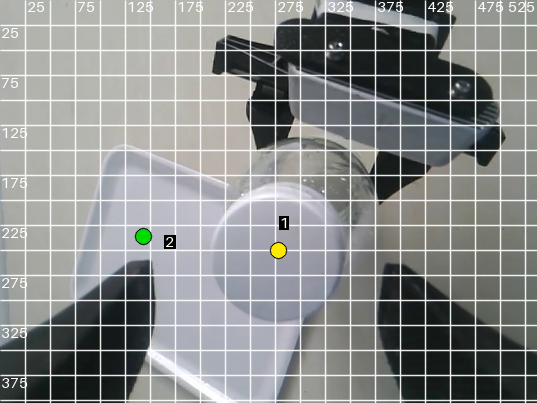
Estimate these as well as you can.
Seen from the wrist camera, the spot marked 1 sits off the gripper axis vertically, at 0.4 inches up.
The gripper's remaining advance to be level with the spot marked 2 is 11.0 inches.
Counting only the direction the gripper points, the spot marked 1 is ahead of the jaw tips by 0.2 inches.
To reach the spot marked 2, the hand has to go left.
